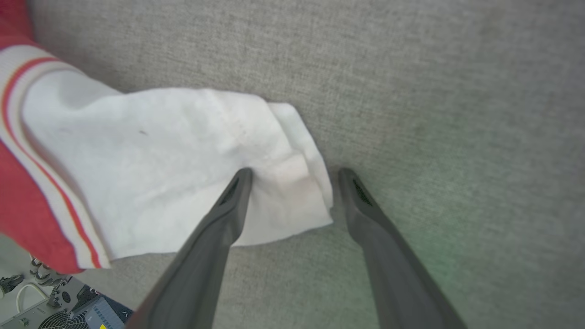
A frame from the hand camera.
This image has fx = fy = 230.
If I'm looking through this camera, how far away is the surface at [102, 64]? No need to be exact.
=> 10 centimeters.
From where this photo was taken, how far away is the surface at [272, 87]? No need to be exact.
=> Looks like 8 centimeters.
Depth reading at the surface at [506, 233]? No need to be exact.
=> That's 8 centimeters.
How far off is the surface at [296, 70] from whoever took this picture? No need to be exact.
=> It's 8 centimeters away.
Compared with the surface at [296, 310], is the surface at [383, 171] closer to the camera? Return a boolean.
=> True
Looking at this photo, what's the depth of the surface at [534, 282]? No need to be exact.
=> It's 8 centimeters away.
